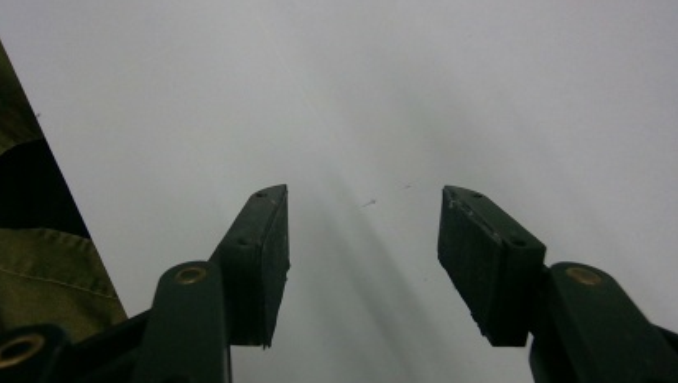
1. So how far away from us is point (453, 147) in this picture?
about 6.6 inches
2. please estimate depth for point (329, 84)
about 6.8 inches
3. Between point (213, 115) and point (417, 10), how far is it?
about 4.5 inches
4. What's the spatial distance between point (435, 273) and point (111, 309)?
about 7.8 inches
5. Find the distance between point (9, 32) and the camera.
about 7.2 inches
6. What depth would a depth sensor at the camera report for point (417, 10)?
about 7.0 inches
